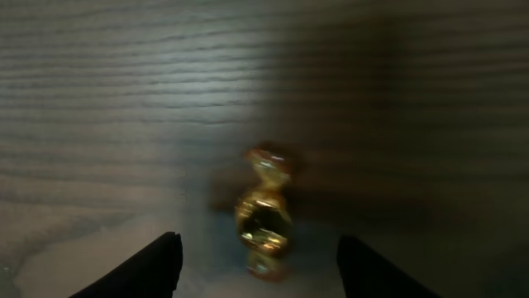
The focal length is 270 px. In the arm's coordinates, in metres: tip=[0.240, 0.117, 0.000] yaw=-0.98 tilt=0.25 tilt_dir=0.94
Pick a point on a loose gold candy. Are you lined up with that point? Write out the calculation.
Loose gold candy: pixel (264, 217)
Spot straight below the gripper: (265, 226)
Error right in the image ~ -0.001 m
Error up in the image ~ 0.003 m
Image right, in the arm's axes = (cos(yaw), sin(yaw)) = (cos(-0.98), sin(-0.98)) = (0.557, -0.830)
Image up, in the arm's axes = (-sin(yaw), cos(yaw)) = (0.830, 0.557)
Move = error right * image right + error up * image up = -0.001 * (0.557, -0.830) + 0.003 * (0.830, 0.557) = (0.002, 0.003) m
Goal = tip + move = (0.240, 0.117) + (0.002, 0.003) = (0.242, 0.120) m
Length of the move = sqrt(0.002**2 + 0.003**2) = 0.004 m
Lined up (within 0.02 m)? 0.004 < 0.02, so yes
